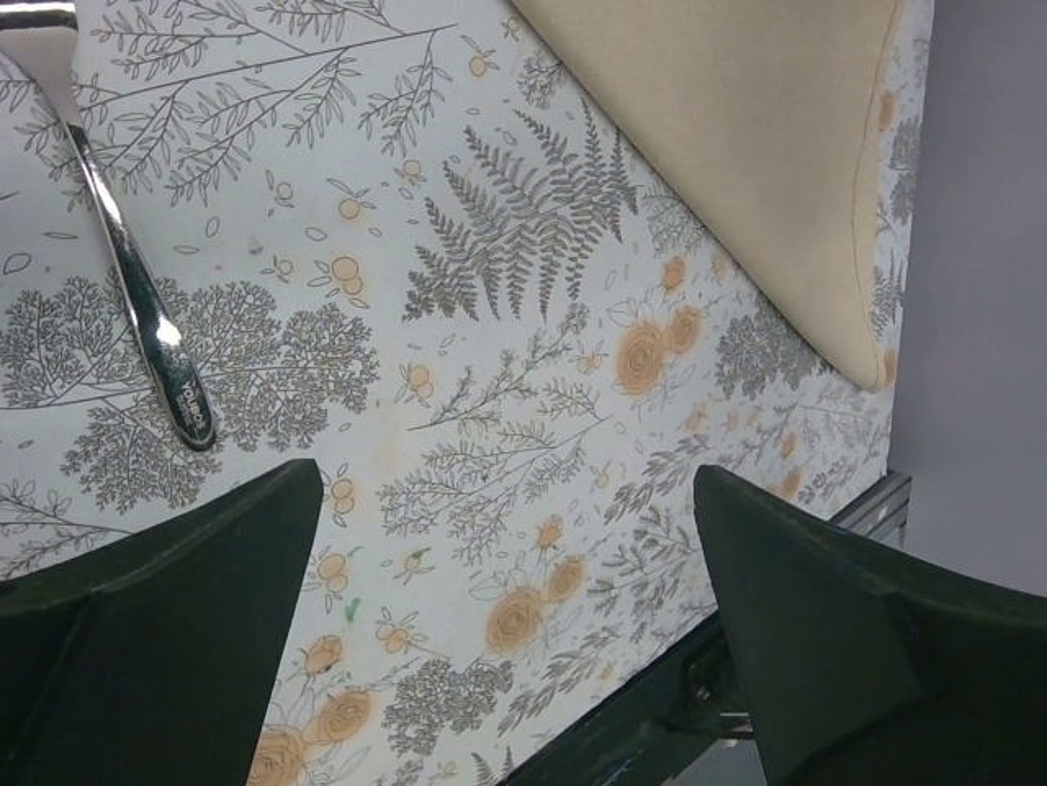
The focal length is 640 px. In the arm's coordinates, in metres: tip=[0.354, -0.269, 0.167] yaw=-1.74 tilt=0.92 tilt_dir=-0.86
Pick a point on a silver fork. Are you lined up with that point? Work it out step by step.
Silver fork: pixel (38, 28)
Where the gripper would land if lowered vertically: (279, 384)
Offset right in the picture ≈ -0.064 m
Offset up in the picture ≈ 0.116 m
Picture right, in the arm's axes = (cos(yaw), sin(yaw)) = (cos(-1.74), sin(-1.74)) = (-0.168, -0.986)
Picture up, in the arm's axes = (-sin(yaw), cos(yaw)) = (0.986, -0.168)
Move = offset right × picture right + offset up × picture up = -0.064 × (-0.168, -0.986) + 0.116 × (0.986, -0.168) = (0.125, 0.044) m
Target = tip + move = (0.354, -0.269) + (0.125, 0.044) = (0.479, -0.225) m
Distance to move = √(0.125² + 0.044²) = 0.133 m
Lined up (within 0.02 m)? 0.133 ≥ 0.02, so no
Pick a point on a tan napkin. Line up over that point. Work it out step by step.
Tan napkin: pixel (746, 99)
Where the gripper would land if lowered vertically: (279, 384)
Offset right in the picture ≈ 0.297 m
Offset up in the picture ≈ 0.146 m
Picture right, in the arm's axes = (cos(yaw), sin(yaw)) = (cos(-1.74), sin(-1.74)) = (-0.168, -0.986)
Picture up, in the arm's axes = (-sin(yaw), cos(yaw)) = (0.986, -0.168)
Move = offset right × picture right + offset up × picture up = 0.297 × (-0.168, -0.986) + 0.146 × (0.986, -0.168) = (0.094, -0.317) m
Target = tip + move = (0.354, -0.269) + (0.094, -0.317) = (0.448, -0.586) m
Distance to move = √(0.094² + (-0.317)²) = 0.331 m
Already lined up (within 0.02 m)? 0.331 ≥ 0.02, so no
